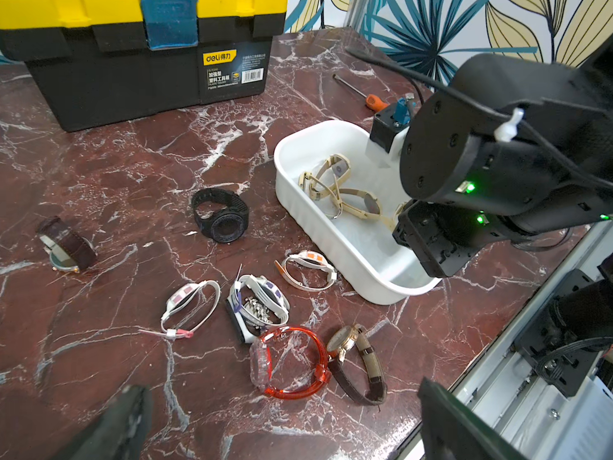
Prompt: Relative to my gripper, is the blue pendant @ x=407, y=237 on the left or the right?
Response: No blue pendant in view

Prompt: Robot, is the red watch @ x=291, y=364 under 5 inches from your finger tips? Answer yes or no.
Response: No

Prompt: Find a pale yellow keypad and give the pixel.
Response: No pale yellow keypad in view

